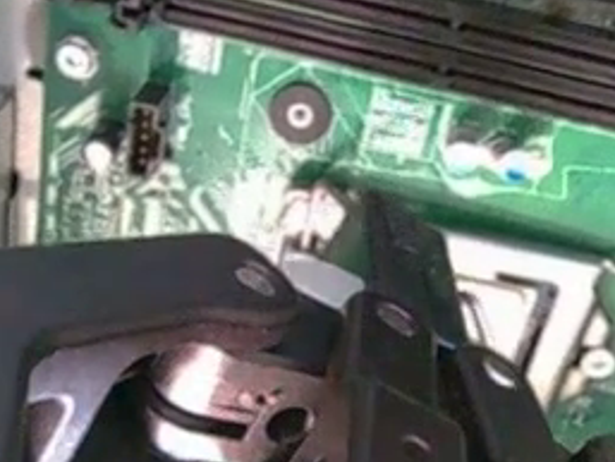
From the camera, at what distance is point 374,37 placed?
0.563ft

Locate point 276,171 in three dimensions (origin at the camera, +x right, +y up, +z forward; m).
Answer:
(-0.006, 0.012, 0.191)

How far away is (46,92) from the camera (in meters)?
0.189

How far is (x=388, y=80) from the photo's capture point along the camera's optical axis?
180 millimetres

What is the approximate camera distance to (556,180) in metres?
0.185

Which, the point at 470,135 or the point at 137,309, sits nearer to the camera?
the point at 137,309

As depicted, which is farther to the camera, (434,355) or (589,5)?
(589,5)

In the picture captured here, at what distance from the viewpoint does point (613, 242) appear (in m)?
0.190

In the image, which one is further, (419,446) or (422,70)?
(422,70)

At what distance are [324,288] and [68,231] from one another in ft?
0.287

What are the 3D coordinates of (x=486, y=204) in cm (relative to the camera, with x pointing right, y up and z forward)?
(3.6, 0.5, 19.0)

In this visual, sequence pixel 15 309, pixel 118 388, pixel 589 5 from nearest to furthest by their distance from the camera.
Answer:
pixel 15 309, pixel 118 388, pixel 589 5

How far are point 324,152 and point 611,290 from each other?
6.6 cm

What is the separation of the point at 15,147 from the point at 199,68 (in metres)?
0.049

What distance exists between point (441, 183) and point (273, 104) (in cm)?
3.6

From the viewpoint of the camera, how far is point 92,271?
3.99 inches

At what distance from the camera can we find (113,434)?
0.361 feet

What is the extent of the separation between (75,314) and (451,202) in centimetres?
11.1

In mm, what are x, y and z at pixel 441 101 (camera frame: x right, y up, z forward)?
(25, 24, 181)

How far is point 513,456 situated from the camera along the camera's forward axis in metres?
0.111

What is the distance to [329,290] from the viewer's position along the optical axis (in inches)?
5.25

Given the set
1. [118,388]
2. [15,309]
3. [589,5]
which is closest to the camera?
[15,309]
